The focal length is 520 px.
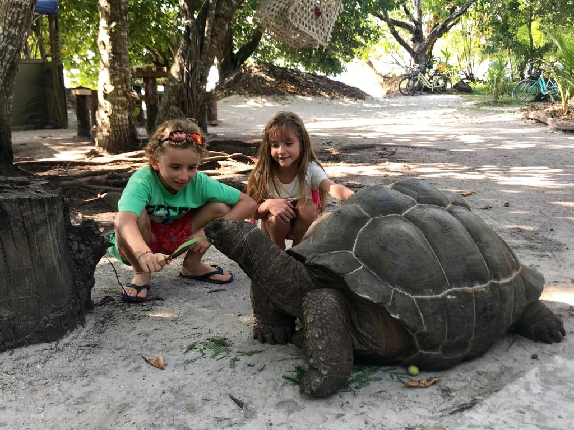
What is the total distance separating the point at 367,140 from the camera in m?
8.95

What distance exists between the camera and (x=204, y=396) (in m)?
1.93

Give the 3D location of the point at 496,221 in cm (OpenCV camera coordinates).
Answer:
(165, 5, 411)

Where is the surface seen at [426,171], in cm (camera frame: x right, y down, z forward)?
(163, -51, 608)

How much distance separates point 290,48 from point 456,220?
1096 centimetres

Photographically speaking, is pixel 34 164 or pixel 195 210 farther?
pixel 34 164

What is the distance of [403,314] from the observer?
1953 millimetres

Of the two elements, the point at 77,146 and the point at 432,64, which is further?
the point at 432,64

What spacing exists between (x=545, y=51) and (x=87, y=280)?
17.6 meters

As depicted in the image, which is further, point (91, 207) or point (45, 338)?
point (91, 207)

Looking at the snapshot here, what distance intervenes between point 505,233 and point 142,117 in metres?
9.54

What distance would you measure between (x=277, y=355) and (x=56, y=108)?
1031 centimetres

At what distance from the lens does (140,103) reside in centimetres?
1156

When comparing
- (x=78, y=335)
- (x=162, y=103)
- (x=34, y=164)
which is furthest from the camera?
(x=162, y=103)

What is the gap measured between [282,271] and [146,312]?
950mm

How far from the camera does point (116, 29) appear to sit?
266 inches

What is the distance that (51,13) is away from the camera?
955cm

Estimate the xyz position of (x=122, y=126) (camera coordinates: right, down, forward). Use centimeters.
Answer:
(-225, -121, 713)

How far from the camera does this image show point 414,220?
2.22m

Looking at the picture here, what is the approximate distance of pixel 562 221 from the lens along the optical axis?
407cm

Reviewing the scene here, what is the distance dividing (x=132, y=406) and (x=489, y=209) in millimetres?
3524

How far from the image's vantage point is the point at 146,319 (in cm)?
262

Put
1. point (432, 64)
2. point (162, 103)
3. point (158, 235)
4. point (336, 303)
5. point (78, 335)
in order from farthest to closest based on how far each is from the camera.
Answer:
point (432, 64) → point (162, 103) → point (158, 235) → point (78, 335) → point (336, 303)
